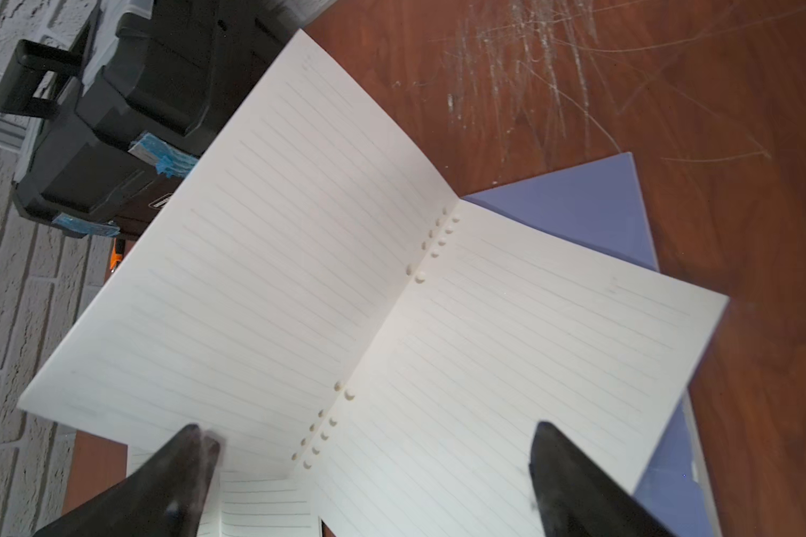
Relative to my fingers, the purple notebook is on my right.
To line the gripper up with the purple notebook in its own frame, it must move 0.9 centimetres up.
Depth-wise, along the approach, the purple notebook lies in front of the fingers by 14.6 centimetres.
